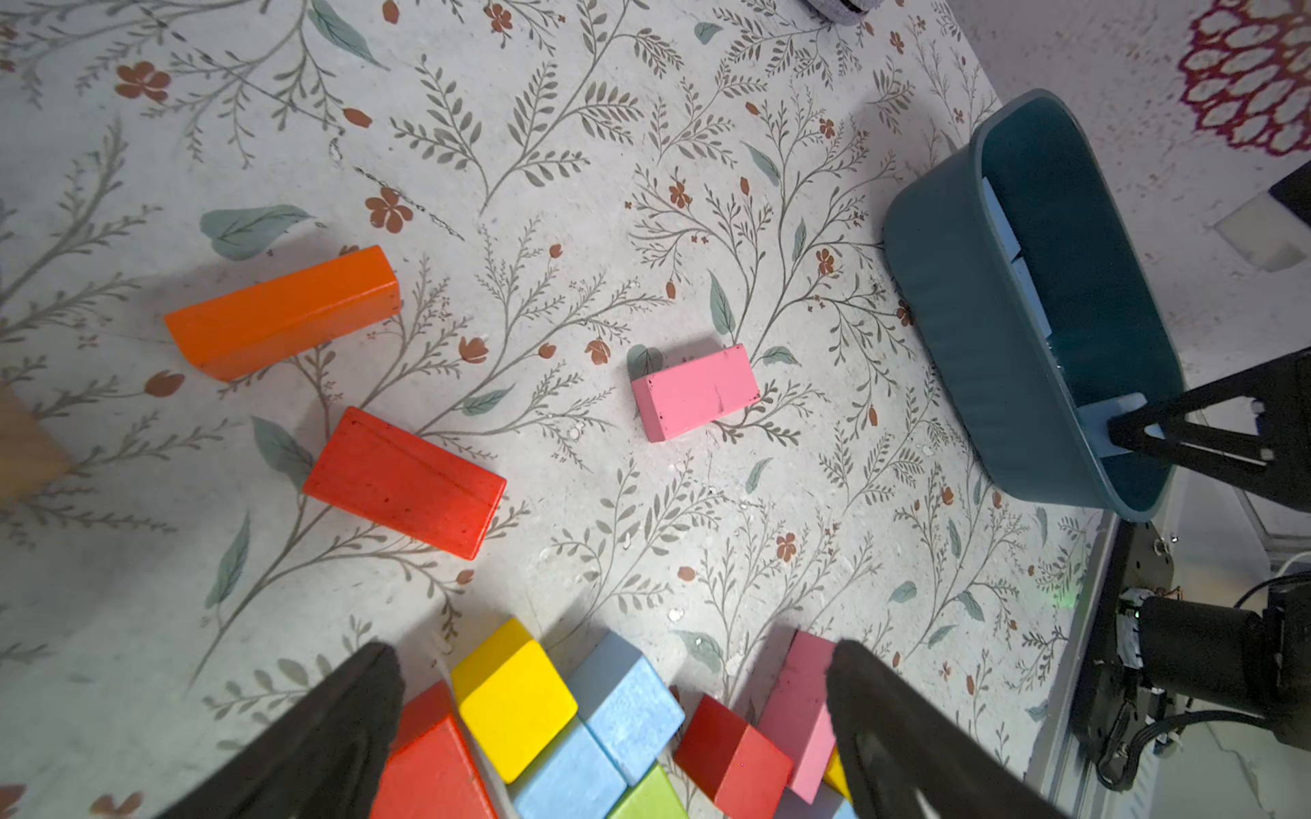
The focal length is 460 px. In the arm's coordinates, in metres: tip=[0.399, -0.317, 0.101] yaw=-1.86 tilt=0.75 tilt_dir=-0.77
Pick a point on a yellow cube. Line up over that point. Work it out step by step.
Yellow cube: pixel (516, 703)
Where the gripper would land: (526, 581)
Gap right in the image ~ -0.008 m
Gap up in the image ~ -0.032 m
Image right, in the arm's axes = (cos(yaw), sin(yaw)) = (cos(-1.86), sin(-1.86)) = (-0.285, -0.958)
Image up, in the arm's axes = (-sin(yaw), cos(yaw)) = (0.958, -0.285)
Move = gap right * image right + gap up * image up = -0.008 * (-0.285, -0.958) + (-0.032) * (0.958, -0.285) = (-0.028, 0.017) m
New position = tip + move = (0.399, -0.317) + (-0.028, 0.017) = (0.371, -0.300) m
Length of the move = sqrt((-0.028)**2 + 0.017**2) = 0.033 m
Lined up before the move (within 0.02 m)? 0.033 >= 0.02, so no
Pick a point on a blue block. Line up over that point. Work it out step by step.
Blue block: pixel (571, 783)
Where the gripper would land: (526, 581)
Gap right in the image ~ 0.011 m
Gap up in the image ~ -0.058 m
Image right, in the arm's axes = (cos(yaw), sin(yaw)) = (cos(-1.86), sin(-1.86)) = (-0.285, -0.958)
Image up, in the arm's axes = (-sin(yaw), cos(yaw)) = (0.958, -0.285)
Move = gap right * image right + gap up * image up = 0.011 * (-0.285, -0.958) + (-0.058) * (0.958, -0.285) = (-0.059, 0.006) m
New position = tip + move = (0.399, -0.317) + (-0.059, 0.006) = (0.340, -0.311) m
Length of the move = sqrt((-0.059)**2 + 0.006**2) = 0.059 m
Lined up before the move (within 0.02 m)? 0.059 >= 0.02, so no
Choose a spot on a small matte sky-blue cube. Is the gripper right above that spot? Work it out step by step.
Small matte sky-blue cube: pixel (630, 712)
Where the gripper would land: (526, 581)
Gap right in the image ~ 0.033 m
Gap up in the image ~ -0.041 m
Image right, in the arm's axes = (cos(yaw), sin(yaw)) = (cos(-1.86), sin(-1.86)) = (-0.285, -0.958)
Image up, in the arm's axes = (-sin(yaw), cos(yaw)) = (0.958, -0.285)
Move = gap right * image right + gap up * image up = 0.033 * (-0.285, -0.958) + (-0.041) * (0.958, -0.285) = (-0.049, -0.020) m
New position = tip + move = (0.399, -0.317) + (-0.049, -0.020) = (0.350, -0.337) m
Length of the move = sqrt((-0.049)**2 + (-0.020)**2) = 0.053 m
Lined up (within 0.02 m)? 0.053 >= 0.02, so no
